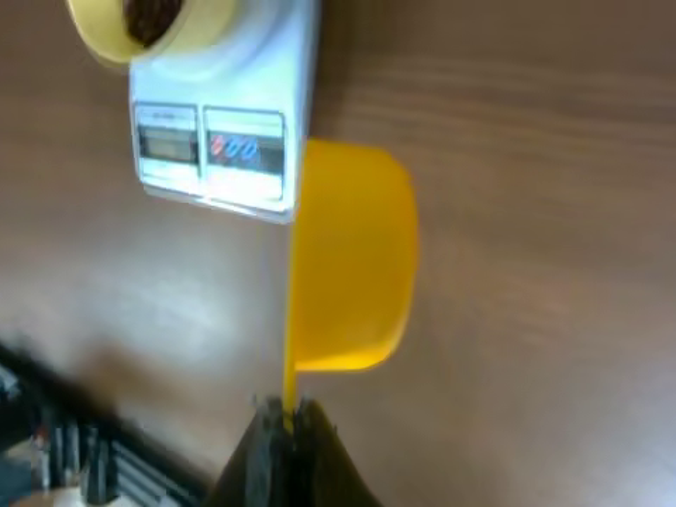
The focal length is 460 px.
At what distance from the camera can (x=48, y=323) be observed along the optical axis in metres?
0.49

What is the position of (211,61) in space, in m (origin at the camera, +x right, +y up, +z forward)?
(-0.078, 0.119, 0.277)

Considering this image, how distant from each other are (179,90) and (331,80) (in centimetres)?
11.1

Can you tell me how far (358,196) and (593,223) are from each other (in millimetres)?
170

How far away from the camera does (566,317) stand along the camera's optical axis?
0.793 ft

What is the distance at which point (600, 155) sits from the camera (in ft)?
0.73

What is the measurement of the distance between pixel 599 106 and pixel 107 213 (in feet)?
1.26

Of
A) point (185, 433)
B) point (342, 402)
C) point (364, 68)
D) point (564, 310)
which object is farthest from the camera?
point (185, 433)

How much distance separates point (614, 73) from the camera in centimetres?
21.6

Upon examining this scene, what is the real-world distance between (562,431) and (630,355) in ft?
0.18

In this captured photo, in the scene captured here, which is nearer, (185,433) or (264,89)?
(264,89)

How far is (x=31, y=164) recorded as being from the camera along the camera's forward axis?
0.46 metres

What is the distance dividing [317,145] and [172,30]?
163 millimetres

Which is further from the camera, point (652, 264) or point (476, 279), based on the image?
point (476, 279)

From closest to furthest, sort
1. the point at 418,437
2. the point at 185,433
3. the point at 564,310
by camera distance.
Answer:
the point at 564,310, the point at 418,437, the point at 185,433

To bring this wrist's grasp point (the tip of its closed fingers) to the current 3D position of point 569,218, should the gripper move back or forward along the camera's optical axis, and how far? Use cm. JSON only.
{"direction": "forward", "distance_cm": 13.9}

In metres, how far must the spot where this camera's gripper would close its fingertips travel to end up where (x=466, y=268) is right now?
0.19

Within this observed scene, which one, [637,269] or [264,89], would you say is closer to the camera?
[637,269]

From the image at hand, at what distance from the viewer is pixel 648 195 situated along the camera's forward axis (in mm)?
218

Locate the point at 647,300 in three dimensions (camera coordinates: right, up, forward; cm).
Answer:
(14.3, -2.2, 22.5)

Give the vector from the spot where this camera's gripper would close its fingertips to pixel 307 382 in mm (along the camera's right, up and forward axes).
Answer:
(-14, -58, 233)

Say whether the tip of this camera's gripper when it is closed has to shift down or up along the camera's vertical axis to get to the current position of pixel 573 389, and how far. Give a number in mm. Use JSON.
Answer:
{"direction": "down", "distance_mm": 35}

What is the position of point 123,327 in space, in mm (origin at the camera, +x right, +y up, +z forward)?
(-208, -72, 425)

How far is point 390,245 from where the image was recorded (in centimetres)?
10.5

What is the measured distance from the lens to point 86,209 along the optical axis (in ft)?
1.39

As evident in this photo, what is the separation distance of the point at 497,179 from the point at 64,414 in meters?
0.48

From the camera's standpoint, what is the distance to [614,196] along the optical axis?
224 millimetres
